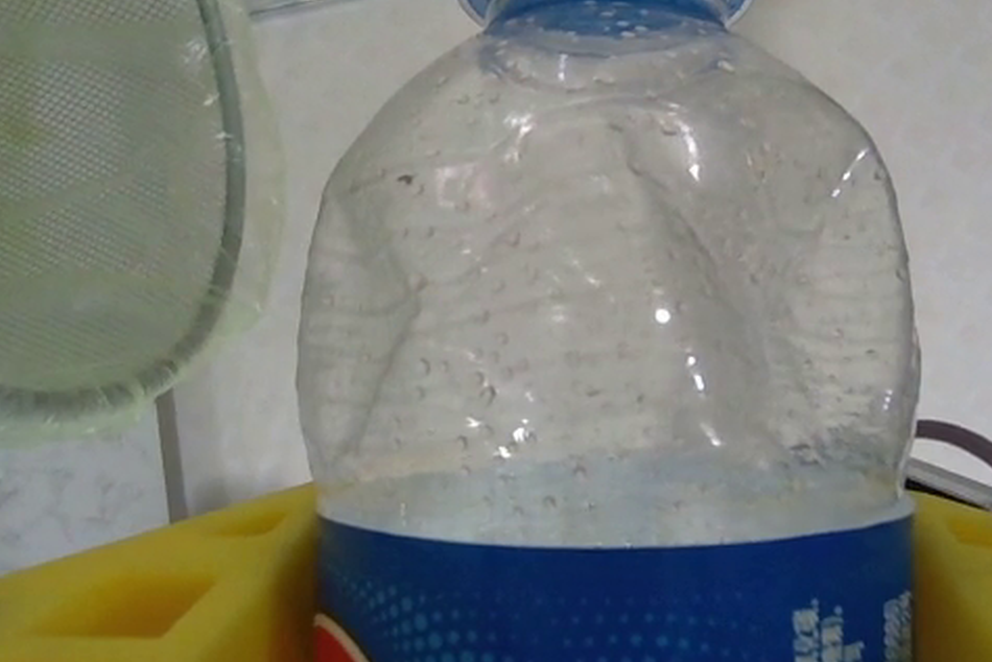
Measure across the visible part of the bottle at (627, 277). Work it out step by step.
Physical size: about 6.2 cm
Edges: (305, 277), (909, 277)
Size in the image = 909 - 305 = 604 px
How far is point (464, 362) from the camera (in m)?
0.071
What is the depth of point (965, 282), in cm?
76.7
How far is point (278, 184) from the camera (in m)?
0.369
